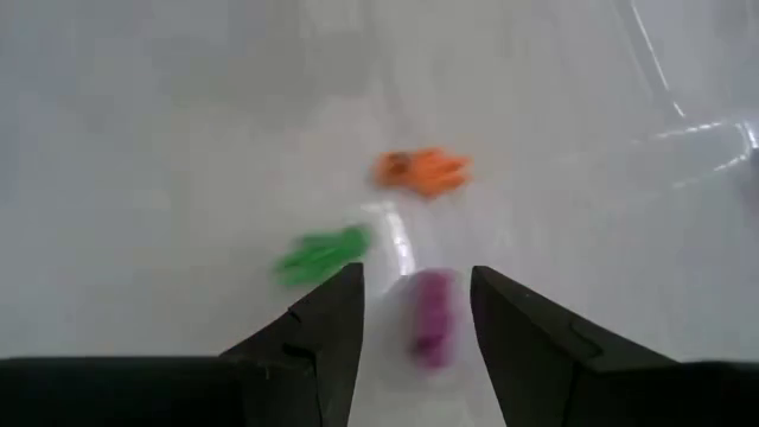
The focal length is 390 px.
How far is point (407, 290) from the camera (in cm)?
13.6
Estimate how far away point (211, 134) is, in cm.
13.9
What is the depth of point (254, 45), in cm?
15.0
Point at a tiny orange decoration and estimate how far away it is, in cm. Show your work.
Pixel: (428, 171)
Endpoints: (375, 172), (464, 172)
Size in pixels = 464 − 375 = 89 px
Actual size ≈ 3.4 cm
Distance from the camera = focal length × actual size ÷ size in pixels = 390 × 3.4 ÷ 89 = 14.9 cm
